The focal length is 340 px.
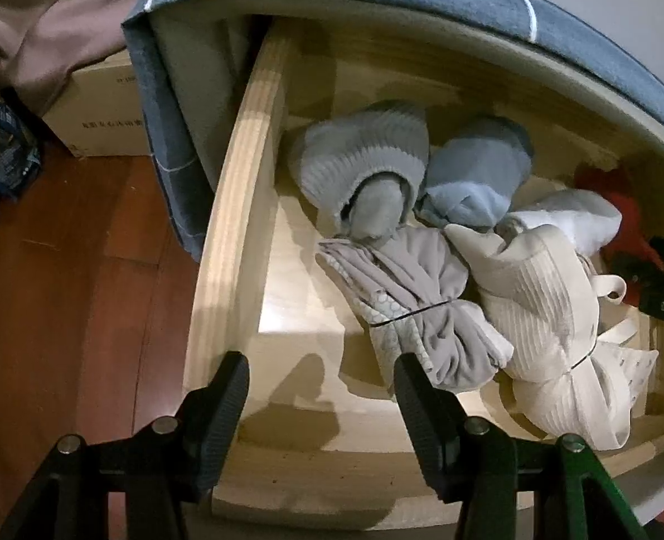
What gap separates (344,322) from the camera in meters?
0.198

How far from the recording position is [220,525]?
0.094 meters

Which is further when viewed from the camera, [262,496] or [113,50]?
[113,50]

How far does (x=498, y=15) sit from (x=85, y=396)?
663 millimetres

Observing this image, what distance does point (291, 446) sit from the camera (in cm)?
17.8

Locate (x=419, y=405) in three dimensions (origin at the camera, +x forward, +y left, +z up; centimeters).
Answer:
(8.8, -2.5, -3.8)

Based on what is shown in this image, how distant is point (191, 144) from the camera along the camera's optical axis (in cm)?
17.4

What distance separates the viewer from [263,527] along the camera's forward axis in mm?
99

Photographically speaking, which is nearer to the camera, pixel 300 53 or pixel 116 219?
pixel 300 53

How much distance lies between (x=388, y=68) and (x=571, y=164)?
7.62 inches

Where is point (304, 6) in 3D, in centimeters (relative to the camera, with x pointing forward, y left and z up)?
(8.5, 0.8, 8.4)

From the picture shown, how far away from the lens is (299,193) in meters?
0.212

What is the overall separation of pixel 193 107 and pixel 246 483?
168mm

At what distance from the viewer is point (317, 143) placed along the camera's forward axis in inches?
7.15

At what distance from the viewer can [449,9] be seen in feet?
0.265

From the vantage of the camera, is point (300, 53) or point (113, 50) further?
point (113, 50)

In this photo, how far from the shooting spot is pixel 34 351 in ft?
1.423

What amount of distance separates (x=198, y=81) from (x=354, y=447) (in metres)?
0.210

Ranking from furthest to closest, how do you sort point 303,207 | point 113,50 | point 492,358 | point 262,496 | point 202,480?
1. point 113,50
2. point 303,207
3. point 492,358
4. point 262,496
5. point 202,480

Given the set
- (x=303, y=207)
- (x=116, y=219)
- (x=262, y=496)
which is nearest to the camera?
(x=262, y=496)

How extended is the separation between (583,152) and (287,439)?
1.200 ft

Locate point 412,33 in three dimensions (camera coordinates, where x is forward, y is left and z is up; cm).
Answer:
(9.4, -2.8, 8.0)

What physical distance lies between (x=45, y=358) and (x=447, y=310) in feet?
2.115
